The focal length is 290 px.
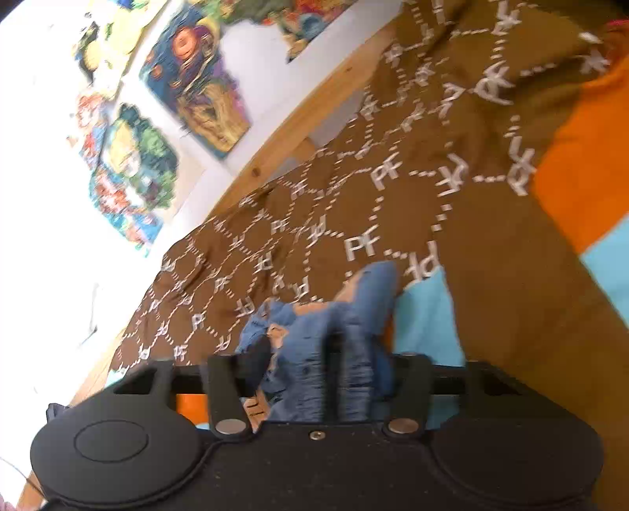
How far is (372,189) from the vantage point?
0.875 feet

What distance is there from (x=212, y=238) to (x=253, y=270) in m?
0.19

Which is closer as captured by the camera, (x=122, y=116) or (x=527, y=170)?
(x=527, y=170)

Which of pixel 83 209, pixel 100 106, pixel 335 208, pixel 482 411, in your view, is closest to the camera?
pixel 482 411

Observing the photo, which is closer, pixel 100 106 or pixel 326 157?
pixel 326 157

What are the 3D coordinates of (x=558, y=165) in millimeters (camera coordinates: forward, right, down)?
(108, 127, -56)

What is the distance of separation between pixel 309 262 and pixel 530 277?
232 millimetres

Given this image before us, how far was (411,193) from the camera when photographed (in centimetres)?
23.2

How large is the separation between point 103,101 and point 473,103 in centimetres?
96.5

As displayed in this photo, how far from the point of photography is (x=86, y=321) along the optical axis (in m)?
1.44

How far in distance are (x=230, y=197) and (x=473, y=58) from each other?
0.58 m

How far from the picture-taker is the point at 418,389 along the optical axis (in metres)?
0.07

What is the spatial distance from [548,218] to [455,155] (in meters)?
0.10

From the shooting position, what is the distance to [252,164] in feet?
1.92

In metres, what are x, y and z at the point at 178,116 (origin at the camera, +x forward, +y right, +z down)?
(0.604, -0.356, -0.393)

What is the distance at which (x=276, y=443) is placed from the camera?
5.1cm

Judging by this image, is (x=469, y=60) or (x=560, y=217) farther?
(x=469, y=60)

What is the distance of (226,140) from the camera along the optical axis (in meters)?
0.63

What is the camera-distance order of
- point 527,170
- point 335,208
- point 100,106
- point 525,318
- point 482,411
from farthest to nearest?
point 100,106 > point 335,208 > point 527,170 > point 525,318 > point 482,411

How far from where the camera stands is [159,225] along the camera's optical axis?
84.2cm

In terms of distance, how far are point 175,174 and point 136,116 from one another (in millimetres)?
221

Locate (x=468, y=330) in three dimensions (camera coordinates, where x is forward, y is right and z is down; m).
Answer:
(0.132, 0.076, 0.030)

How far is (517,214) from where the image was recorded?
13.7 centimetres
